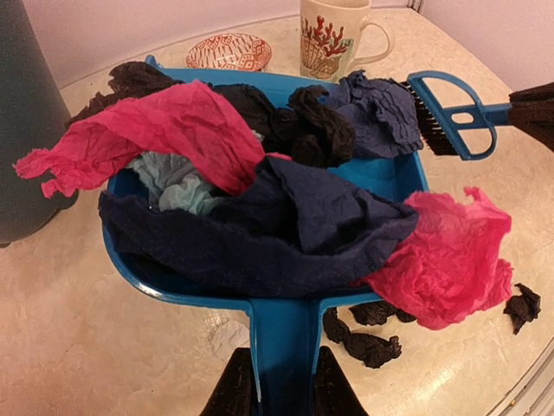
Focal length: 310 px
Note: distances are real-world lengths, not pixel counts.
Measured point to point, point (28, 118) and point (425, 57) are 632 mm apart.
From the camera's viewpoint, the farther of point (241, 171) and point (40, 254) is point (40, 254).
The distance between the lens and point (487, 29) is 520 mm.
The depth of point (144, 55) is 475 mm.
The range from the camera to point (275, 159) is 80 mm.
